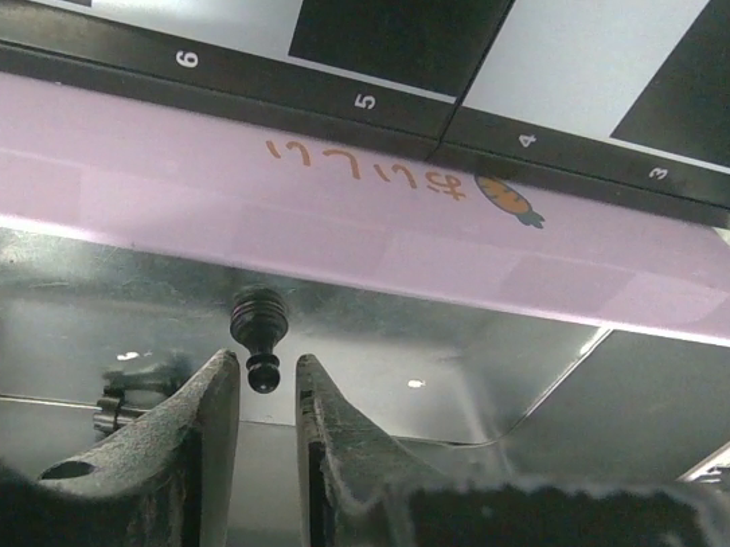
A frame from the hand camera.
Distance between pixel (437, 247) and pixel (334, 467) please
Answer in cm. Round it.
4cm
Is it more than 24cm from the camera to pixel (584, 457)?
no
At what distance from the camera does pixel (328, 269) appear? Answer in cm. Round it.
9cm
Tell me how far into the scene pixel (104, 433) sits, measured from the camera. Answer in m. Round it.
0.17m
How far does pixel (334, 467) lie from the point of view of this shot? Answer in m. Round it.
0.07m
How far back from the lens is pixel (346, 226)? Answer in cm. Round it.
10cm
